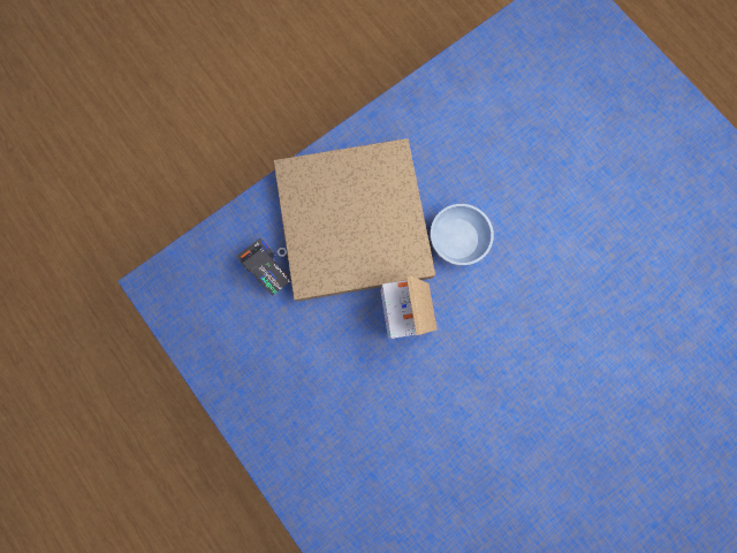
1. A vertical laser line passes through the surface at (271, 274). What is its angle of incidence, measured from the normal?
about 37 deg
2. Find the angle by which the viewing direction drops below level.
about 82 deg
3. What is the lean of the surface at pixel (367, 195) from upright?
about 90 deg
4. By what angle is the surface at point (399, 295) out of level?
about 0 deg
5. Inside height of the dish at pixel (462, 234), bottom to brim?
about 34 millimeters
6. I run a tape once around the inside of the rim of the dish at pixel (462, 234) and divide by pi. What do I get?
about 103 millimeters
